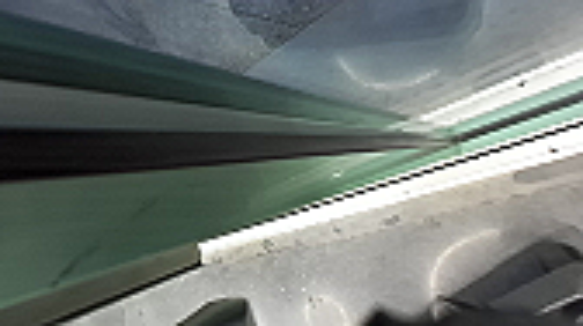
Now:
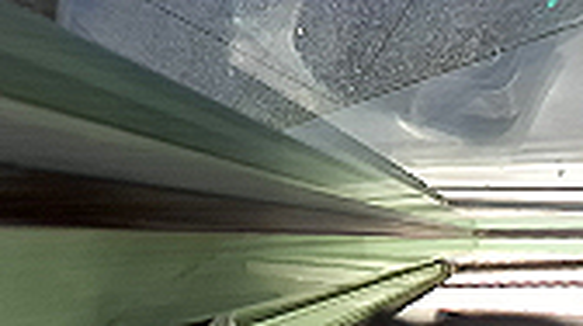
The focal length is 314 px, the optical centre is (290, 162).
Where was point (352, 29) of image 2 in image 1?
out of view
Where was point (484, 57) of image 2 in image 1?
out of view
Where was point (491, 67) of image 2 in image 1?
out of view
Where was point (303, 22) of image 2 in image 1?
out of view
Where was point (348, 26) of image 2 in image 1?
out of view
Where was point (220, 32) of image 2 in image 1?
out of view
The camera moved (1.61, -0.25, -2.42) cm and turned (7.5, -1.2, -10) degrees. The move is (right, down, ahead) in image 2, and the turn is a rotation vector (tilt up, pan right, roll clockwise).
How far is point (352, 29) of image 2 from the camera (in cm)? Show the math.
Match in image 1: out of view, so can't triangulate
Depth: about 103.1 cm
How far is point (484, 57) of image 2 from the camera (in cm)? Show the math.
Match in image 1: out of view, so can't triangulate
Depth: about 85.9 cm
